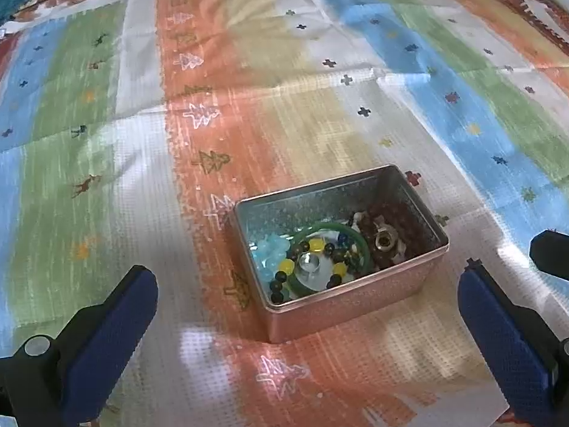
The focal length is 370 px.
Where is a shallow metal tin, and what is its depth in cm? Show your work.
Pixel: (332, 200)
Edges: (325, 180), (364, 313)
Apparent span = √((364 − 325)² + (313 − 180)²) = 139 px
True span ≈ 10.7 cm
Depth = focal length × true span ÷ apparent span = 370 × 10.7 ÷ 139 = 28.5 cm
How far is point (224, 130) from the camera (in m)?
0.410
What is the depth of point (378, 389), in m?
0.222
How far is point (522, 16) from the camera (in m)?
0.767
